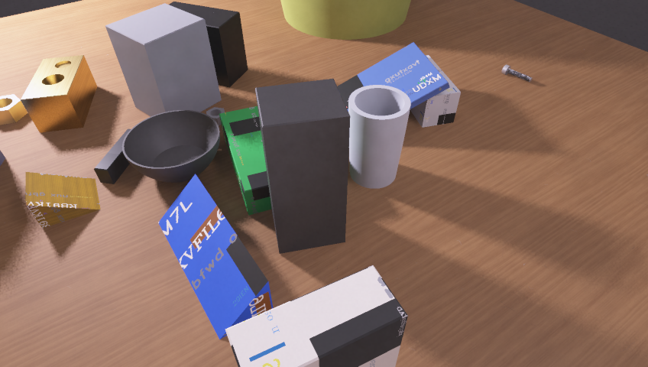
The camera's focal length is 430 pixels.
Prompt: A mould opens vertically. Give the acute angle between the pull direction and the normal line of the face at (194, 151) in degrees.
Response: 0 degrees.

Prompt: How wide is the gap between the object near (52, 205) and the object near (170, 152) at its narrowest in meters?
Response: 0.04 m.

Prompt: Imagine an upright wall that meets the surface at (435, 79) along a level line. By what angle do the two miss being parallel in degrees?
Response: 64 degrees.

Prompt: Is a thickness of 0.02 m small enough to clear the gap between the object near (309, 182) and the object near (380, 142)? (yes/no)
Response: Yes.

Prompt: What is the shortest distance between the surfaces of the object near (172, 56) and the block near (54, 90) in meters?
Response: 0.05 m.

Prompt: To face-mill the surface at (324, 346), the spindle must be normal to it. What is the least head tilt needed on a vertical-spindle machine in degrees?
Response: 0 degrees.

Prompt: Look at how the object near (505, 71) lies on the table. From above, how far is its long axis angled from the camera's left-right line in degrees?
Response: 48 degrees.

